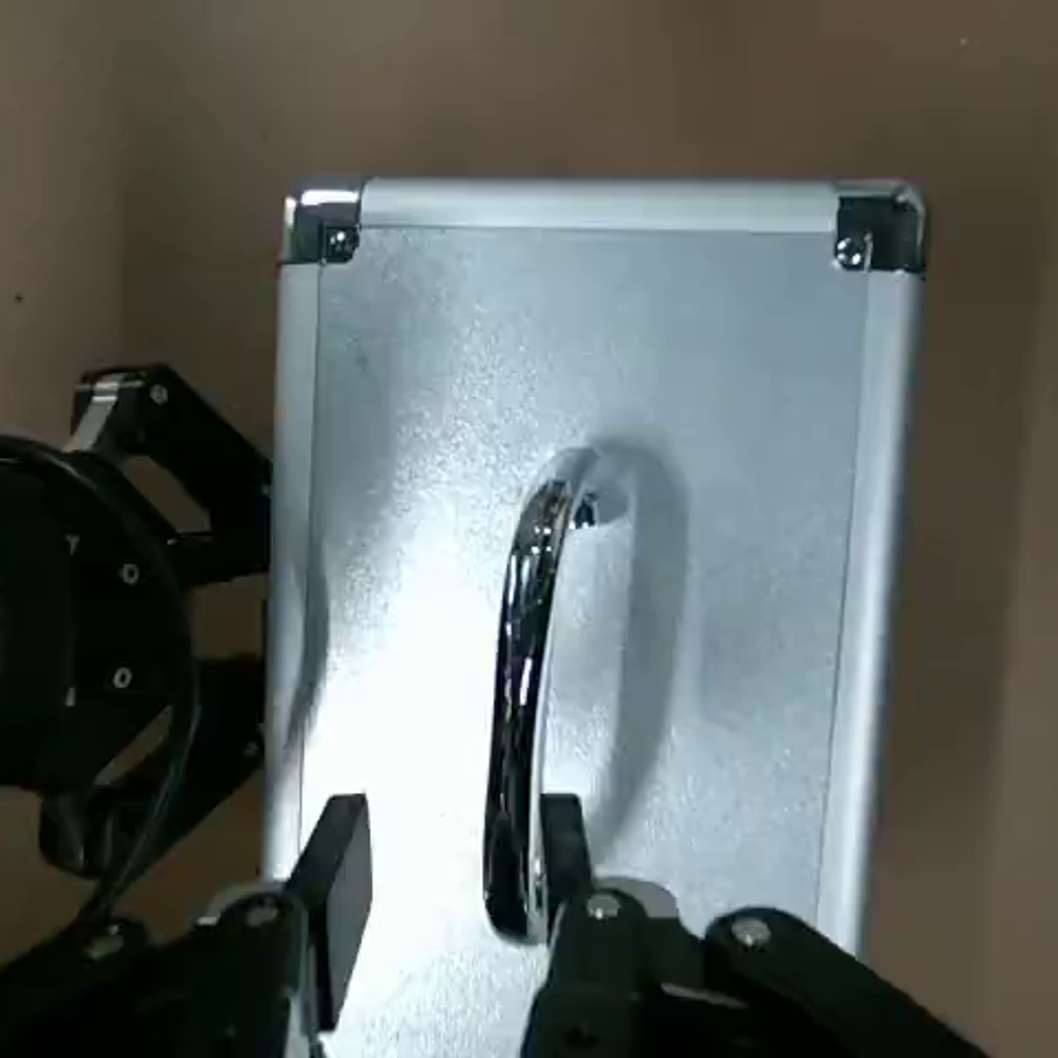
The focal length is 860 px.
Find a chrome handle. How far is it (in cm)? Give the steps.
Location: (569, 497)
Endpoints: (498, 931), (575, 450)
Size in pixels = sqrt((575 - 498)**2 + (931 - 450)**2) = 487 px
Actual size ~ 10.7 cm
Depth = focal length * actual size / size in pixels = 860 * 10.7 / 487 = 18.9 cm
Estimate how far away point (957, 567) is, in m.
0.34
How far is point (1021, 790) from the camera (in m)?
0.34
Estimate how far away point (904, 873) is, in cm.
35.3
